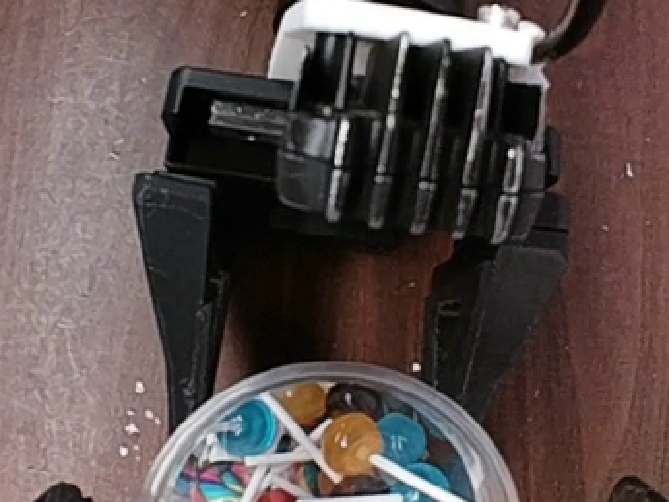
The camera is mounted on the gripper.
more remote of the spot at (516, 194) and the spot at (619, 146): The spot at (619, 146).
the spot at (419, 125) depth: 10.0 centimeters.
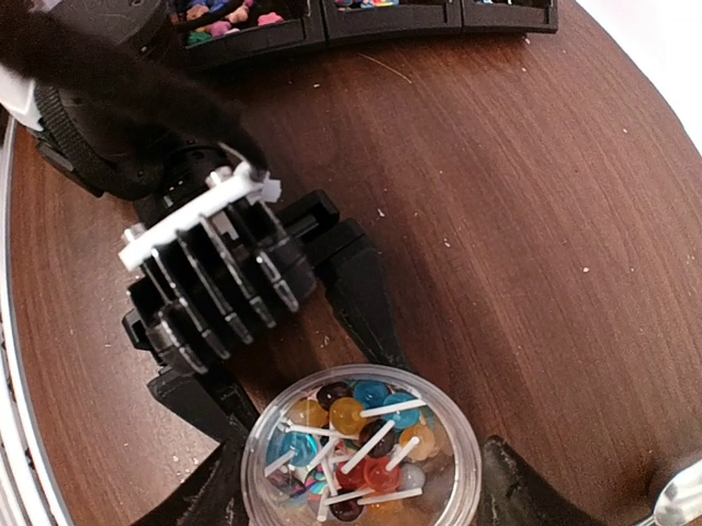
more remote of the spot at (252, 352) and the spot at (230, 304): The spot at (252, 352).
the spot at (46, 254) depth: 21.4 centimeters.
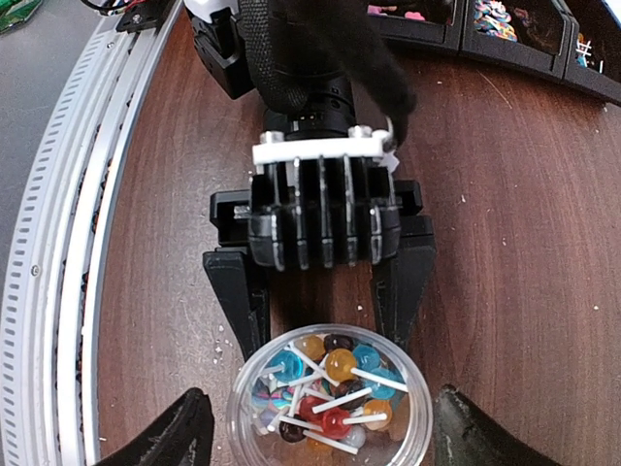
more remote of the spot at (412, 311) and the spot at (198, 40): The spot at (198, 40).
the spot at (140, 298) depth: 22.0 centimeters.
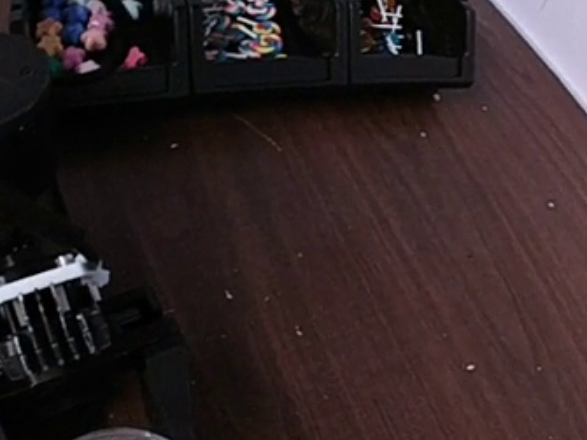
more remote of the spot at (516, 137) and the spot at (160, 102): The spot at (516, 137).
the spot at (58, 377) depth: 21.8 centimeters.
